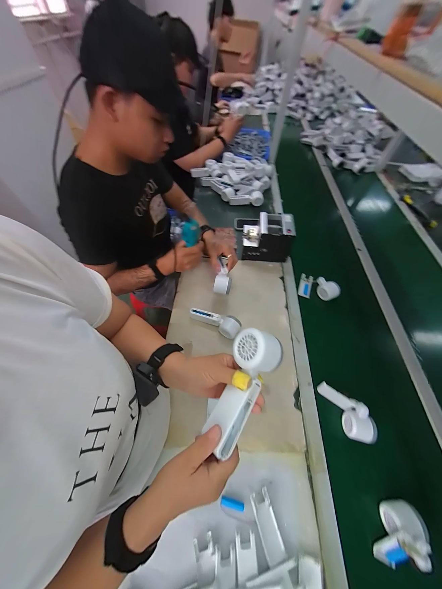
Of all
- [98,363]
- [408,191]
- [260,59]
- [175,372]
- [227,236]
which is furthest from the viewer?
[260,59]

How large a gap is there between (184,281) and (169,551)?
0.657m

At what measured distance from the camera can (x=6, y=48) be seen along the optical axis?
92.8cm

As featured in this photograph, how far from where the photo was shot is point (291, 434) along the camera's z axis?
0.491m

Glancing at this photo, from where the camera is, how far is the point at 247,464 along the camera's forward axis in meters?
0.458

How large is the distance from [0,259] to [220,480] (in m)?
0.326

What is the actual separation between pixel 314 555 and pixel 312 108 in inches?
91.18

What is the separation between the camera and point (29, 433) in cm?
16.1

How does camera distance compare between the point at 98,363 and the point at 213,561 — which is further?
the point at 213,561

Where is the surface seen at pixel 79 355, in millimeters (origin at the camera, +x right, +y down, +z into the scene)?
(-150, 65, 209)

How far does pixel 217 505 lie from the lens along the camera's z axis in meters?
0.421

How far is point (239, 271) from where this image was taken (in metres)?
0.785

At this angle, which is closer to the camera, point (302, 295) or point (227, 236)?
point (302, 295)

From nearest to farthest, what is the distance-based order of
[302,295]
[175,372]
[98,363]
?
[98,363] < [175,372] < [302,295]

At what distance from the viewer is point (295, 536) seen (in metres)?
0.389

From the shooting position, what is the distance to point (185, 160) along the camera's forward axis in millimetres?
1100

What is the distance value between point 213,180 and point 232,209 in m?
0.190

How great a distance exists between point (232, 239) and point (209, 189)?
0.409 meters

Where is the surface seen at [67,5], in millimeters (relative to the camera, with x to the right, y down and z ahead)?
(-1104, -2079, 1410)

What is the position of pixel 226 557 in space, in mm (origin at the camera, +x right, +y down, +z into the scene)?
(10, 503, 375)

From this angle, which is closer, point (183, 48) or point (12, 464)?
point (12, 464)

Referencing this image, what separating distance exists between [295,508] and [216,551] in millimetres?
175

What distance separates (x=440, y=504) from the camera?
0.408m
